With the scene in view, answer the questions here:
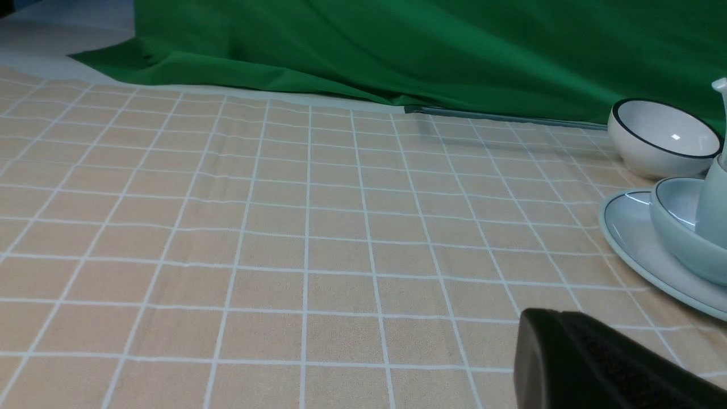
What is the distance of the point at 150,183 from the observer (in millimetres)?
409

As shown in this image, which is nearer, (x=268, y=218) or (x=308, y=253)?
(x=308, y=253)

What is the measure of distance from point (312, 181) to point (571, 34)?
1.258 ft

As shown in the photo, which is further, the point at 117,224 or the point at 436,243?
the point at 436,243

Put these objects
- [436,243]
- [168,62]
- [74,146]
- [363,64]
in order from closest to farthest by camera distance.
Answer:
[436,243] < [74,146] < [168,62] < [363,64]

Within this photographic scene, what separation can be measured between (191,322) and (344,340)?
0.088 meters

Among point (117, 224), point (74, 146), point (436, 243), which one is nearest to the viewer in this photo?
point (117, 224)

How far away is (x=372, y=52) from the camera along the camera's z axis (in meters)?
0.609

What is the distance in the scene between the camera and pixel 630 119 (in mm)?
564

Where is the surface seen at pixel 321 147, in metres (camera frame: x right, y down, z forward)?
(-0.043, -0.062, 0.503)

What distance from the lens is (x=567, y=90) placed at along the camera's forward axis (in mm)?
640

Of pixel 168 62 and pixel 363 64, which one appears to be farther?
pixel 363 64

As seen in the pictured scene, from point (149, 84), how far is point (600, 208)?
1.565ft

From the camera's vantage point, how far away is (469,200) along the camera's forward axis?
45.7 cm

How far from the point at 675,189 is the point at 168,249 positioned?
1.321 feet

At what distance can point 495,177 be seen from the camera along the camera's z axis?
50.1 cm

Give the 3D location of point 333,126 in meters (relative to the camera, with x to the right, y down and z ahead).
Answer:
(-0.034, -0.090, 0.547)

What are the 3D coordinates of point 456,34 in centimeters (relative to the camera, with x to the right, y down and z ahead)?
(10.7, -20.6, 60.3)

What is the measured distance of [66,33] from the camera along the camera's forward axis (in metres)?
0.672

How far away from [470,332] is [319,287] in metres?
0.100

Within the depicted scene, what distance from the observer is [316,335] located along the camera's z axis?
0.985 ft

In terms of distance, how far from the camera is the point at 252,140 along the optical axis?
0.496 m

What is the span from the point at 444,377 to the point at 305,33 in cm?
44.3
